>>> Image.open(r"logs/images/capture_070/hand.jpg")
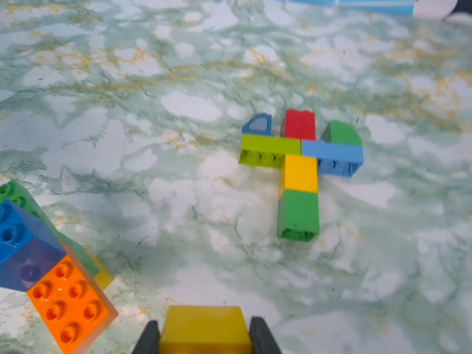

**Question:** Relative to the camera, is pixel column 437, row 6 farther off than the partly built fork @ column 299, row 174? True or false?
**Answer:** true

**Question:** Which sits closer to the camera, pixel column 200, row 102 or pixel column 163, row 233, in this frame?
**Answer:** When pixel column 200, row 102 and pixel column 163, row 233 are compared by distance to the camera, the closer is pixel column 163, row 233.

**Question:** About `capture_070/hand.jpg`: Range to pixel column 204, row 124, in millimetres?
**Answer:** The range from the camera to pixel column 204, row 124 is 344mm.

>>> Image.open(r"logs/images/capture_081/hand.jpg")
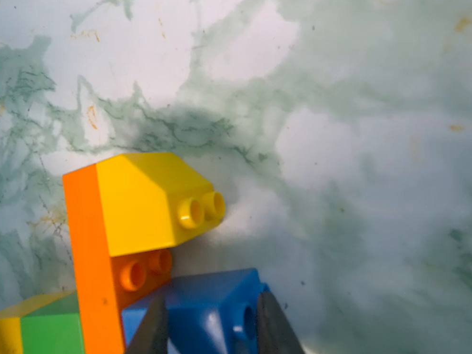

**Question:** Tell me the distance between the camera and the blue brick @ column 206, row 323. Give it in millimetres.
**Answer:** Looking through the camera, the blue brick @ column 206, row 323 is about 91mm away.

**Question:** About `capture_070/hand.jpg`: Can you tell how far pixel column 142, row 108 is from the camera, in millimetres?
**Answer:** In camera coordinates, pixel column 142, row 108 has a depth of 346mm.

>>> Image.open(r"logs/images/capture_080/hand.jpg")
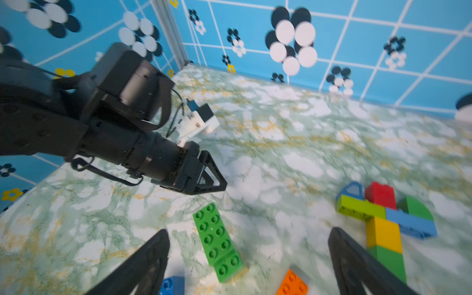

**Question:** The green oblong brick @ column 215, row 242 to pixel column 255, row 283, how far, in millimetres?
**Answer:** The real-world distance between the green oblong brick @ column 215, row 242 and pixel column 255, row 283 is approximately 115mm.

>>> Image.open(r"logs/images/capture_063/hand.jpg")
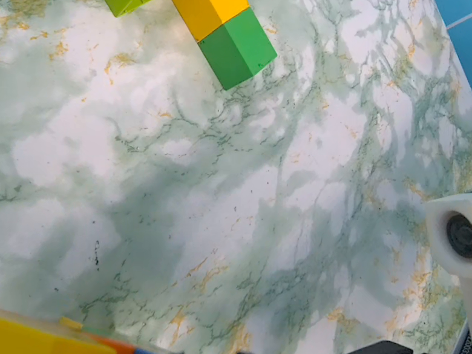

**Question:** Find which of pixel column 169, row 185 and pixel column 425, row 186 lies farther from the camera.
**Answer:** Of pixel column 169, row 185 and pixel column 425, row 186, the more distant from the viewpoint is pixel column 425, row 186.

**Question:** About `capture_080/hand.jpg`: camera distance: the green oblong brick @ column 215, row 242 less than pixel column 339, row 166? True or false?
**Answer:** true

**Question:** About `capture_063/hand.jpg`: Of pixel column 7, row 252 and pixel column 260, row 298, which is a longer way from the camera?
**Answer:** Depth comparison of pixel column 7, row 252 and pixel column 260, row 298: the farther is pixel column 260, row 298.

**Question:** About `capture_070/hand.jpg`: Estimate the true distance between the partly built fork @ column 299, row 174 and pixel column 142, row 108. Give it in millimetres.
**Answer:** Pixel column 142, row 108 lies at a distance from the partly built fork @ column 299, row 174 of about 214mm.

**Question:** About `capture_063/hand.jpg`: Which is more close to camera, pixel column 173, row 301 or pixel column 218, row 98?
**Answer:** Of pixel column 173, row 301 and pixel column 218, row 98, the camera is closer to pixel column 173, row 301.

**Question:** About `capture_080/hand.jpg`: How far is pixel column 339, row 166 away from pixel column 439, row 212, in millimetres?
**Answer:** The vector from pixel column 339, row 166 to pixel column 439, row 212 has a length of 161mm.

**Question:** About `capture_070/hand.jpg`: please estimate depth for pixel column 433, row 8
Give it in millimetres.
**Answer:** The estimated depth of pixel column 433, row 8 from the camera is 494mm.

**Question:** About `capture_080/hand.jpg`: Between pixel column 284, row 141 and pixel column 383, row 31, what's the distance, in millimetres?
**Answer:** distance from pixel column 284, row 141 to pixel column 383, row 31 is roughly 315mm

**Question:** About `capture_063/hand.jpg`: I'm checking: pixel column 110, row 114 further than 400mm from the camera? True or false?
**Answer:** false

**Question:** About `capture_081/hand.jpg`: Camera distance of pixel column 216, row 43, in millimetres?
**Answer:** The scene depth at pixel column 216, row 43 is 121mm.

